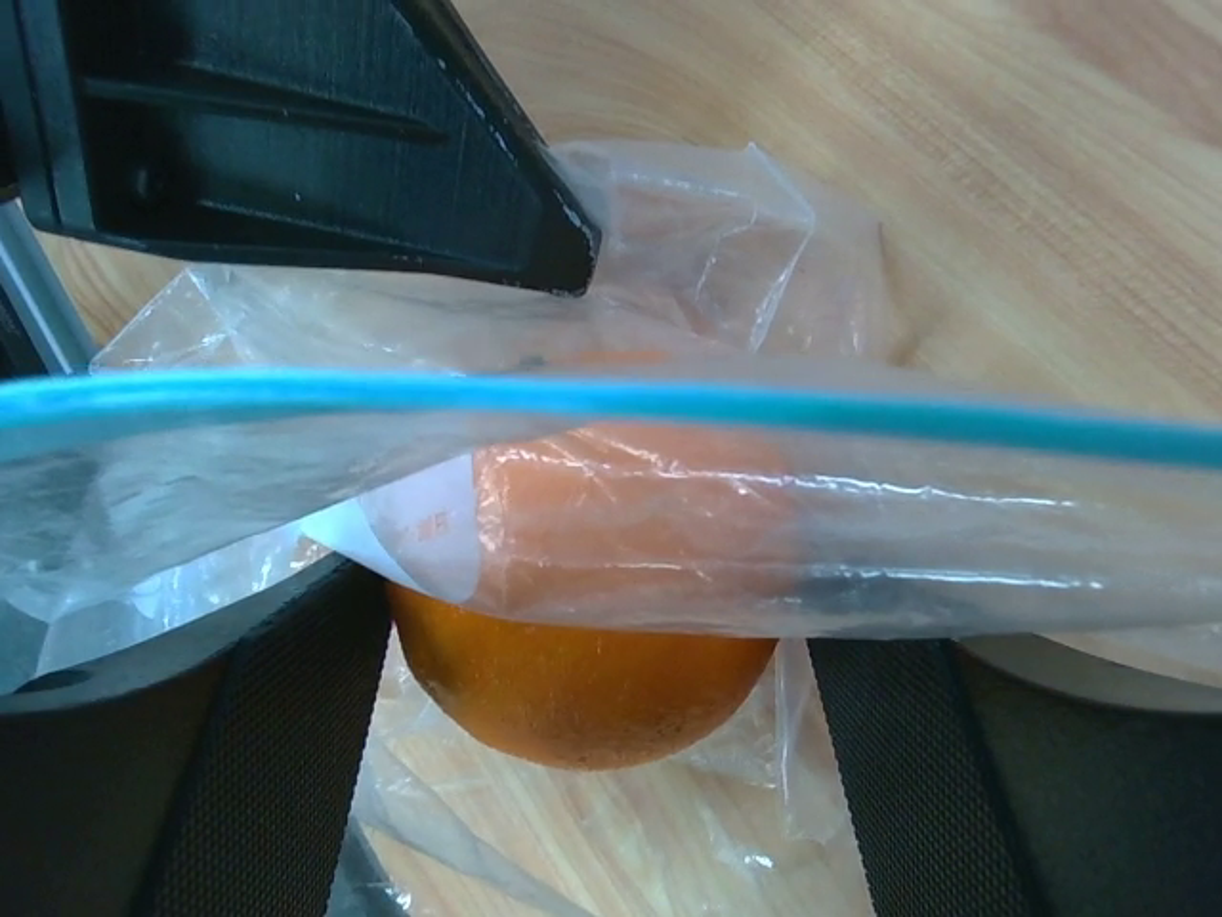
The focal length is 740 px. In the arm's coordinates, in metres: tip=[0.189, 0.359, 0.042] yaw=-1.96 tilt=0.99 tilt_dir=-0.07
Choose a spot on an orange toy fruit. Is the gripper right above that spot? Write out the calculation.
Orange toy fruit: at (575, 677)
Spot straight below the gripper: (597, 556)
Gap right in the picture ≈ 0.016 m, ignoring height (the point only appears left of the landing spot because of the viewpoint)
Gap up in the picture ≈ -0.014 m
Picture right, in the arm's axes = (cos(yaw), sin(yaw)) = (cos(-1.96), sin(-1.96)) = (-0.379, -0.925)
Picture up, in the arm's axes = (-sin(yaw), cos(yaw)) = (0.925, -0.379)
Move = gap right · picture right + gap up · picture up = 0.016 · (-0.379, -0.925) + (-0.014) · (0.925, -0.379) = (-0.019, -0.009) m
New position = tip + move = (0.189, 0.359) + (-0.019, -0.009) = (0.170, 0.350) m
Distance to move = √((-0.019)² + (-0.009)²) = 0.021 m
Lined up (within 0.02 m)? 0.021 ≥ 0.02, so no
